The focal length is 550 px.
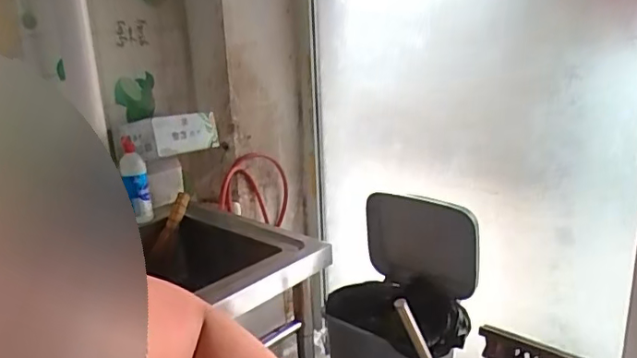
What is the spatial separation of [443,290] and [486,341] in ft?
0.644

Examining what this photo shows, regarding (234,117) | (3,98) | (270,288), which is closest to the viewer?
(270,288)

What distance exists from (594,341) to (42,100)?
1612 mm

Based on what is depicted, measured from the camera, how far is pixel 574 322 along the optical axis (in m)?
1.505

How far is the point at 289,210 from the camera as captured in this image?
1.995 metres

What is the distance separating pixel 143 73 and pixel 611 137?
1283mm

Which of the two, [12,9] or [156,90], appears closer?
[12,9]

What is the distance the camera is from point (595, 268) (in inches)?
56.47

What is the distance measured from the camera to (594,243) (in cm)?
141.3

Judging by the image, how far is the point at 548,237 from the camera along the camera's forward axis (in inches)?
58.02

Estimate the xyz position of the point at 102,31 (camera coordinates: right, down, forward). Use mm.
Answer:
(-650, -444, 1684)

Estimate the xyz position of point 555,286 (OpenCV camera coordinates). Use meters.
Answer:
(0.650, 0.295, 1.509)

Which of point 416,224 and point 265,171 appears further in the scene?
point 265,171

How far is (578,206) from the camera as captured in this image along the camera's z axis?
55.60 inches

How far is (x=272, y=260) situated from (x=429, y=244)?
54.6cm

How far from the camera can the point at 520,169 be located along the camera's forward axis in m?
1.450

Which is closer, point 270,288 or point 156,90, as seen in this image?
point 270,288

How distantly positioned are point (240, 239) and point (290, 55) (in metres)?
0.799

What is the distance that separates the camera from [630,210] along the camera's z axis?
134.3 cm

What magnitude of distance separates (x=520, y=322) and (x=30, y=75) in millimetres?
1490

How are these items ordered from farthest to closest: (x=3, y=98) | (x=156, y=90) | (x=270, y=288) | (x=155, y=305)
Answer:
(x=156, y=90) → (x=3, y=98) → (x=270, y=288) → (x=155, y=305)

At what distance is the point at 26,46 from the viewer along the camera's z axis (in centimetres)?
143.6

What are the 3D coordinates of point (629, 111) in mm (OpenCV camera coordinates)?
(716, -156, 1262)
